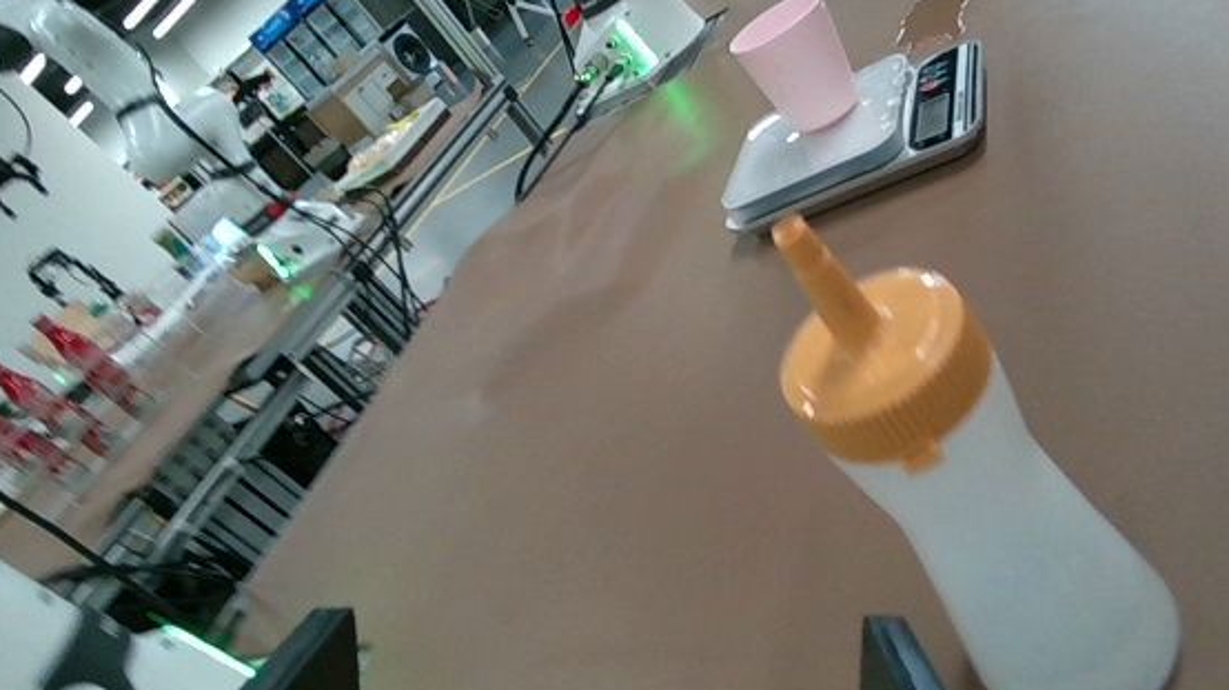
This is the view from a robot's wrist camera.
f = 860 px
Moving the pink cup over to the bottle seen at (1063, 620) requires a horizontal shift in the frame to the right.
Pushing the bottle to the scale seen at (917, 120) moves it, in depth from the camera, farther
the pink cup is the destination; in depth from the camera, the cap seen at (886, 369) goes farther
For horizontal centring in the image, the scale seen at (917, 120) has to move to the left.
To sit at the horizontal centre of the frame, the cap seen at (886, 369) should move left.
